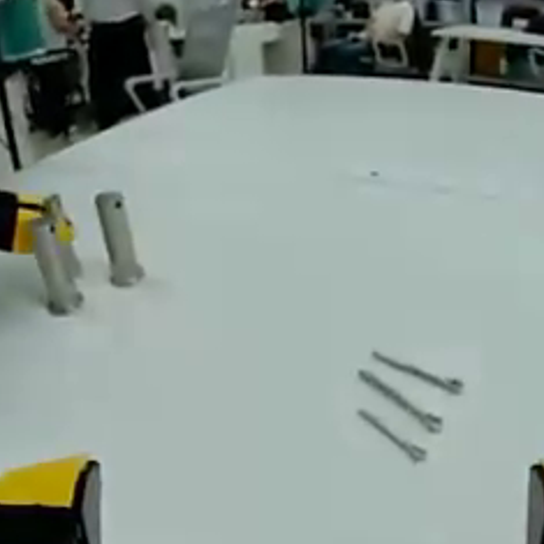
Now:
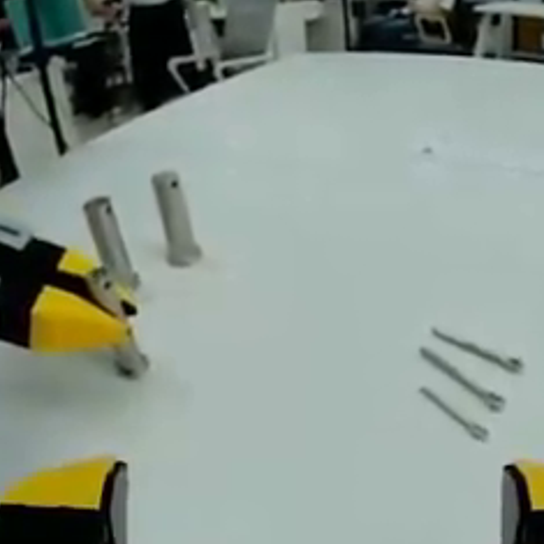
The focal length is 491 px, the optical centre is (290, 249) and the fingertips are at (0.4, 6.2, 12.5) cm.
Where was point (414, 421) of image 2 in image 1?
[355, 442]
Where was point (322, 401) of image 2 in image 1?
[261, 422]
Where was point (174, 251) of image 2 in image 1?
[117, 271]
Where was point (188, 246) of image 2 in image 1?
[131, 267]
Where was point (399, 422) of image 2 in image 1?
[337, 443]
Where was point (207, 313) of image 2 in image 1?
[150, 333]
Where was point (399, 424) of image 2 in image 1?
[337, 445]
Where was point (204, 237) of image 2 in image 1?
[146, 258]
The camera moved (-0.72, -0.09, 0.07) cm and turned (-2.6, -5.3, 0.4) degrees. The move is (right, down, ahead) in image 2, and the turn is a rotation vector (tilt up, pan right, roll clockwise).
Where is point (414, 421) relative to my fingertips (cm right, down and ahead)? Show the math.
In image 1: (355, 442)
Lens distortion: too large to triangulate
Depth ≈ 20.4 cm
Right of the camera ≈ 5.5 cm
Down from the camera ≈ 7.6 cm
From the fingertips = (right, down, depth) - fingertips = (5.5, 7.6, 20.4) - (0.4, 6.2, 12.5) = (5.1, 1.4, 7.9) cm
Would closing now pinch that exact spot? no
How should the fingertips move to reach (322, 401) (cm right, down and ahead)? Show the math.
In image 1: (261, 422)
Lens distortion: too large to triangulate
Depth ≈ 22.1 cm
Right of the camera ≈ 1.5 cm
Down from the camera ≈ 7.1 cm
From the fingertips = (right, down, depth) - fingertips = (1.5, 7.1, 22.1) - (0.4, 6.2, 12.5) = (1.1, 0.9, 9.6) cm
Would closing now pinch that exact spot? no
